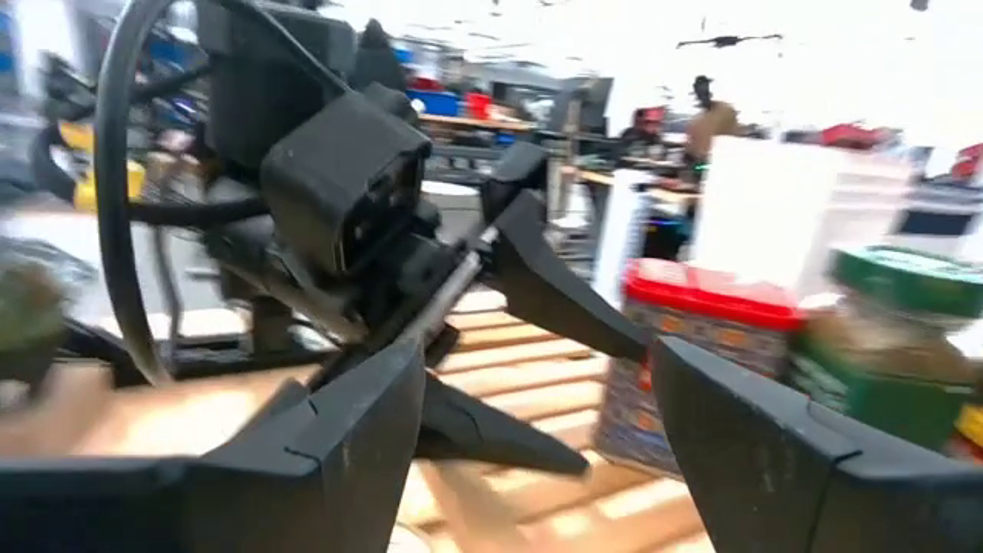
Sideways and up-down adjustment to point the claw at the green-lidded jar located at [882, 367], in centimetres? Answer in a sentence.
The lateral and vertical move bringing the gripper in line with the green-lidded jar located at [882, 367] is 10.8cm right and 2.2cm down.
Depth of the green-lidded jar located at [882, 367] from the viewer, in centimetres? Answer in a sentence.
The camera is separated from the green-lidded jar located at [882, 367] by 14.8cm.
